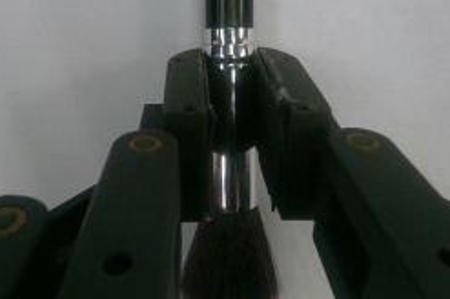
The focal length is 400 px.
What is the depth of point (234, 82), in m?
0.088
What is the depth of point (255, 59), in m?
0.092
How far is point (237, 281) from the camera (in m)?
0.087
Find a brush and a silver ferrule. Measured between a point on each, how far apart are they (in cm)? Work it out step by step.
Brush: at (230, 272), depth ≈ 8.8 cm
Silver ferrule: at (232, 194), depth ≈ 9.1 cm
Offset in the image plane ≈ 1.7 cm
Depth offset = 9.1 − 8.8 = 0.3 cm
Straight-line distance = √(offset in the image plane² + depth offset²) = √(1.7² + 0.3²) = 1.7 cm
